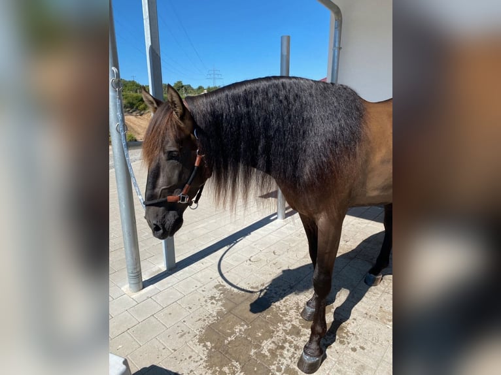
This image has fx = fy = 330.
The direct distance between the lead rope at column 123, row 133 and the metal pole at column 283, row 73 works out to 142 centimeters.
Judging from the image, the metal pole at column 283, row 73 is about 136 centimeters long.
